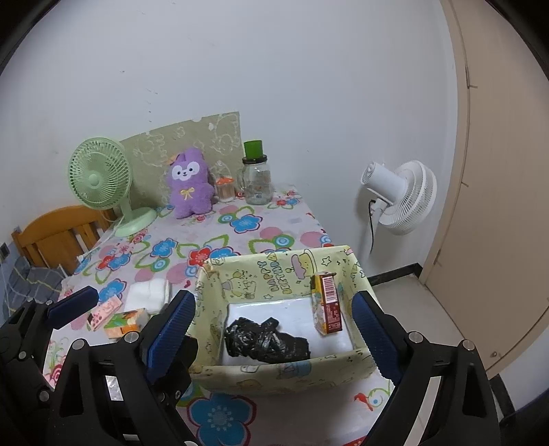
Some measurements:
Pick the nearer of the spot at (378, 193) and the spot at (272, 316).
spot at (272, 316)
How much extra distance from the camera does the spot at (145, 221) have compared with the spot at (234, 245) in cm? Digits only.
13.0
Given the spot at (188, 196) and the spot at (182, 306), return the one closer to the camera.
spot at (182, 306)
